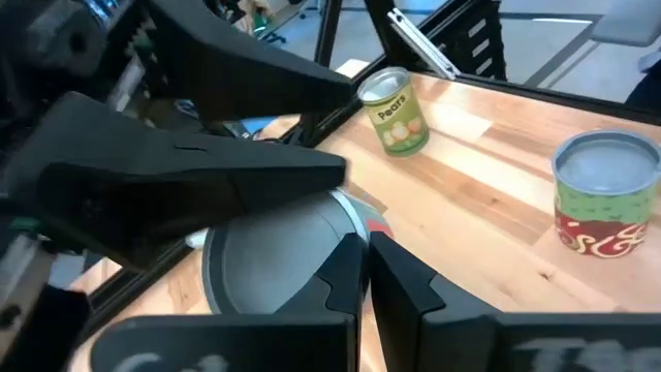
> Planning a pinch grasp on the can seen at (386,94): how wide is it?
6.2 cm
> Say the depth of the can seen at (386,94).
40.5 cm
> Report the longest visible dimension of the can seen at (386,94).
11.6 cm
